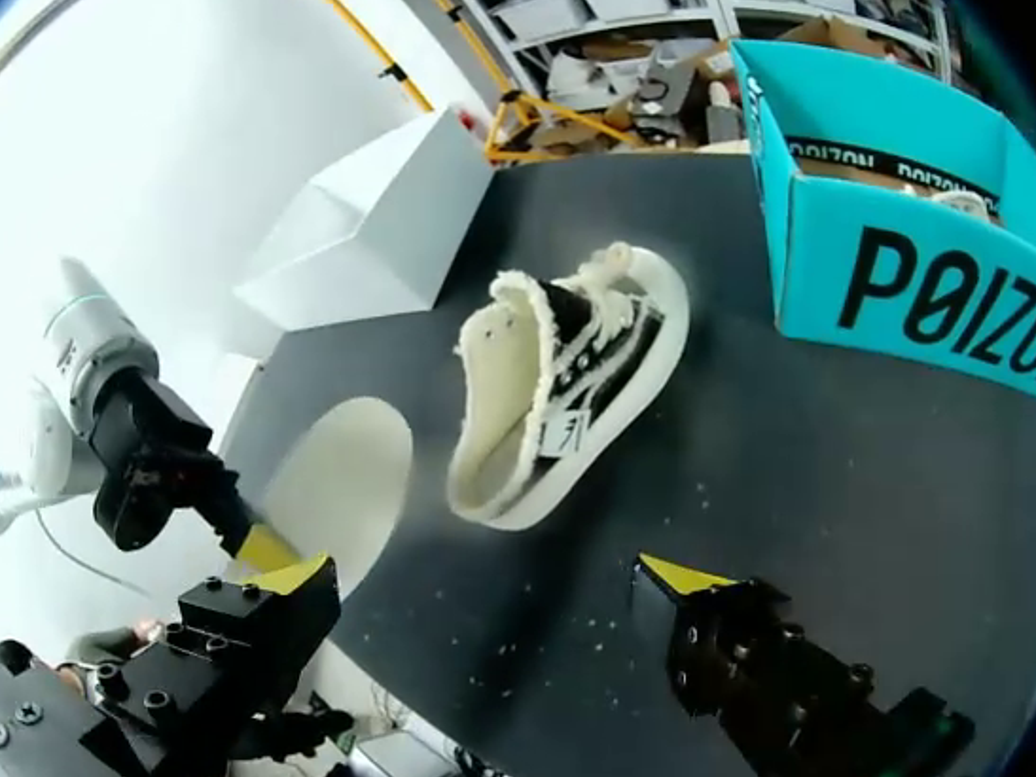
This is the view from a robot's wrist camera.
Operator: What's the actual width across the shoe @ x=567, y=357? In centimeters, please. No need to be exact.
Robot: It's about 13 centimeters across.
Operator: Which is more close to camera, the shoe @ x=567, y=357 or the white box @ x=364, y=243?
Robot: Should be the shoe.
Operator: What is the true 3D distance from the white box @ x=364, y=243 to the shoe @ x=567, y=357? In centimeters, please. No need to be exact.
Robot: I get 28 centimeters.
